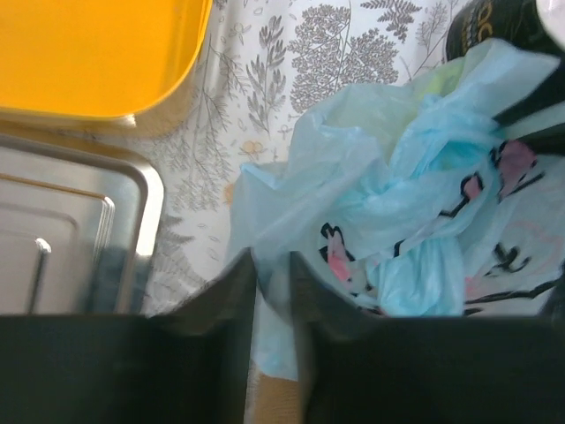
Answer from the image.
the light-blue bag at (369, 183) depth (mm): 163
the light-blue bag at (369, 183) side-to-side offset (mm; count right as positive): +45
